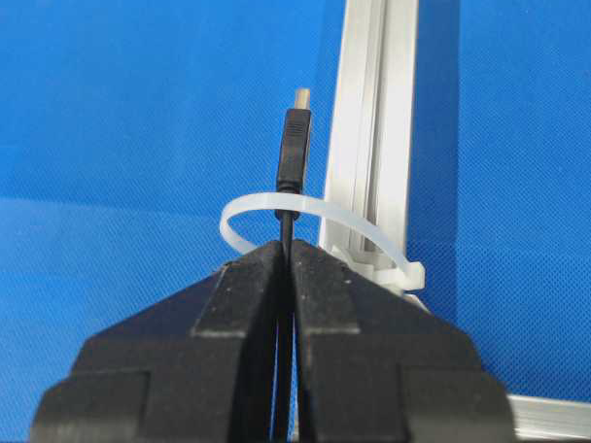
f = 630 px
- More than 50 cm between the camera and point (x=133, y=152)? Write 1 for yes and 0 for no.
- 0
